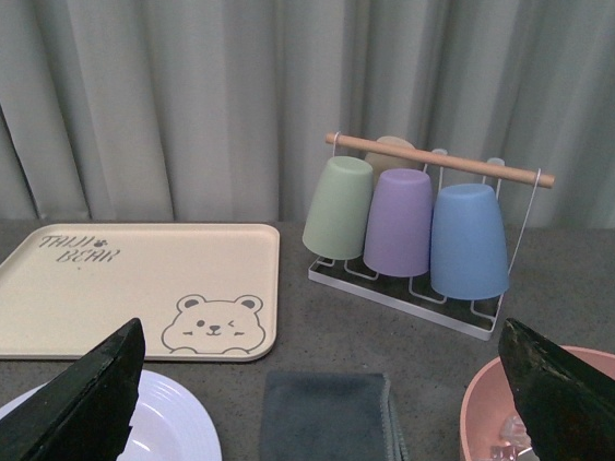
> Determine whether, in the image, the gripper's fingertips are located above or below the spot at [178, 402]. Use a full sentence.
The gripper's fingertips appear above the spot at [178, 402] in the image.
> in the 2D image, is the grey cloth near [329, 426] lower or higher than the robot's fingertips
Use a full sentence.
In the 2D image, the grey cloth near [329, 426] appears lower than the robot's fingertips.
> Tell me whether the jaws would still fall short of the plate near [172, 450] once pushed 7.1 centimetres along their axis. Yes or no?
yes
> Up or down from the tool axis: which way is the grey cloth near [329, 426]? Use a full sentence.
In the gripper's frame, the vertical direction toward the grey cloth near [329, 426] is down.
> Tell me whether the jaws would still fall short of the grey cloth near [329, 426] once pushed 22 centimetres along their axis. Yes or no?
no
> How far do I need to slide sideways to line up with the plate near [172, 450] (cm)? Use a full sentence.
With respect to the gripper tips, the lateral displacement of the plate near [172, 450] is 9.5 centimetres to the left.
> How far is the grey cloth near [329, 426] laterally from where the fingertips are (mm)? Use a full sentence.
The arm's lateral step to align the jaws with the grey cloth near [329, 426] is 36 millimetres to the right.
